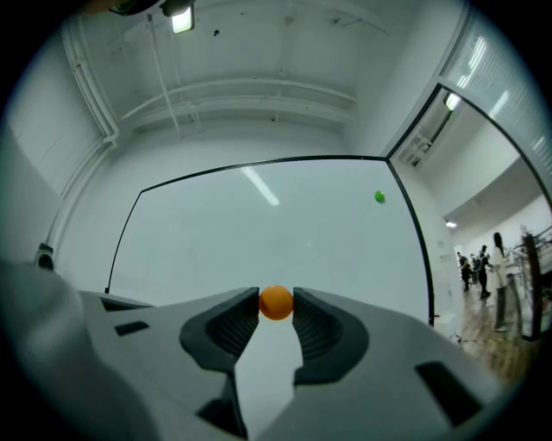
Seen from the camera, which is farther off, the spot at pixel <318, 123> or the spot at pixel <379, 127>? Answer in JSON.
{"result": "spot at pixel <318, 123>"}
The spot at pixel <379, 127> and the spot at pixel <324, 178>: distance, in inches? Answer in JSON.
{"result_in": 56.1}
depth of the spot at pixel <178, 242>
Give it in inches. Answer in JSON.
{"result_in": 13.2}
the depth at the spot at pixel <324, 178>, in inches? Answer in JSON.
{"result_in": 13.5}
Find the distance between the spot at pixel <190, 264> and the spot at pixel <178, 242>. Give it in inches. Answer in JSON.
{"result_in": 3.6}
Taking 150 in as the threshold, is the spot at pixel <300, 123> beyond it from the camera? Answer in JSON.
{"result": false}
